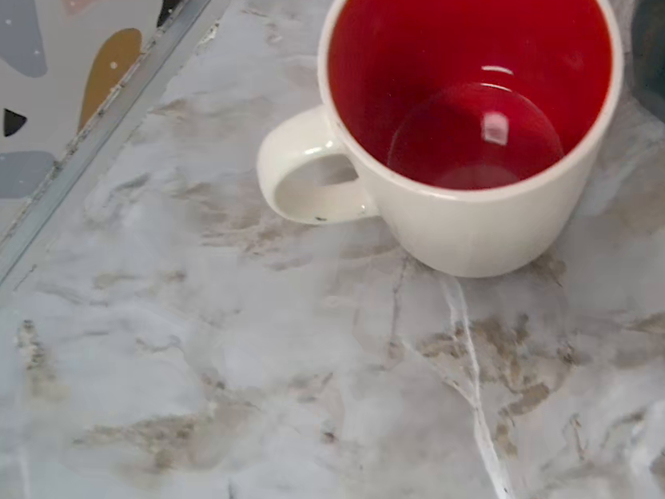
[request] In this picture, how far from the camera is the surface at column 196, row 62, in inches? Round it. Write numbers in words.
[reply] Eleven inches.
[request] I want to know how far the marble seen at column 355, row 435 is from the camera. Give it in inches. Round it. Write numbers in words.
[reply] Eight inches.
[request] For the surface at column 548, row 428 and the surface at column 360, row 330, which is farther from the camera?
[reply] The surface at column 360, row 330.
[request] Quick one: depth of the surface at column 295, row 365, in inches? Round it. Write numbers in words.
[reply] Nine inches.
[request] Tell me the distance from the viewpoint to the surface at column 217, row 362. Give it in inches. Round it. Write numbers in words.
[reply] Nine inches.
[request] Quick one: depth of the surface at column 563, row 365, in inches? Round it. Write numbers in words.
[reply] Seven inches.
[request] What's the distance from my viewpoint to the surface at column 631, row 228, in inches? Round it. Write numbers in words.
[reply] Eight inches.
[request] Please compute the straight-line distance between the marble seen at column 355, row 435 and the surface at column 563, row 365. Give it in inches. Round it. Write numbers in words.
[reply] Three inches.
